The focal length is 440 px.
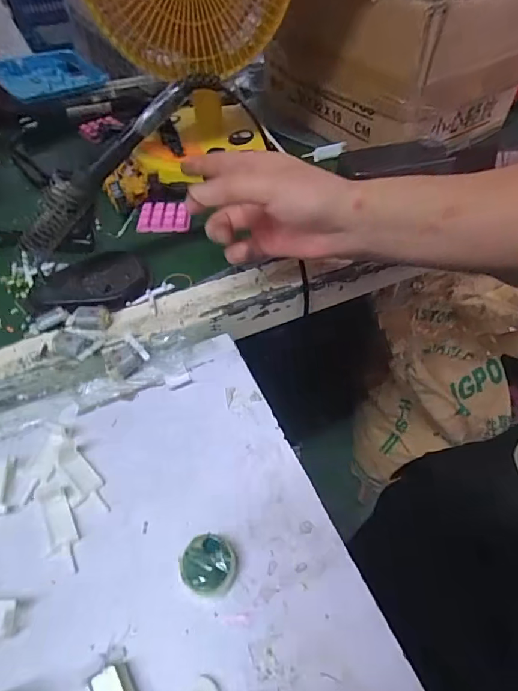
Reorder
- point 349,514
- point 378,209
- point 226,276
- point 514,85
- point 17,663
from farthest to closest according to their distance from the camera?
point 349,514, point 514,85, point 226,276, point 378,209, point 17,663

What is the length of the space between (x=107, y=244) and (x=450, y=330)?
573 mm

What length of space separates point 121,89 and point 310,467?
86.1cm

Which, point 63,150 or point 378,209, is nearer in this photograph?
point 378,209

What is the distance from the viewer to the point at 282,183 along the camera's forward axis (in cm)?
30.4

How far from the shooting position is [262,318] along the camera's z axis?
0.436 meters

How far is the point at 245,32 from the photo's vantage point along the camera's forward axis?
0.487 metres

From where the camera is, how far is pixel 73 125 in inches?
26.13

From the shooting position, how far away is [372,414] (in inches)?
39.83

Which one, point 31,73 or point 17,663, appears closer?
point 17,663

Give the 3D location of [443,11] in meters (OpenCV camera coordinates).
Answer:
(0.180, -0.327, 0.431)

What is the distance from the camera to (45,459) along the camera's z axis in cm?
32.9

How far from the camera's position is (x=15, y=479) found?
31.9 centimetres

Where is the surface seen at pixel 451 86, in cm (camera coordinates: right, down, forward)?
(22.1, -29.8, 50.8)

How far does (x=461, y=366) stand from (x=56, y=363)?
0.777 metres

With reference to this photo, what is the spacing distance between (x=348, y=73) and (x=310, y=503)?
19.51 inches

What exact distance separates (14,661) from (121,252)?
34.9 centimetres

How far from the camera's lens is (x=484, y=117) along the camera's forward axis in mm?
599

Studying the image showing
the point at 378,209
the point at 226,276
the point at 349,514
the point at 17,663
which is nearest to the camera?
the point at 17,663

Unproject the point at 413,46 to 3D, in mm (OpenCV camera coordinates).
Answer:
(161, -311, 459)

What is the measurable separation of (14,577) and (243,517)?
0.148 metres

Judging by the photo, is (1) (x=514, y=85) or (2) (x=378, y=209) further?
(1) (x=514, y=85)

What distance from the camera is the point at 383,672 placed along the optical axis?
0.246m
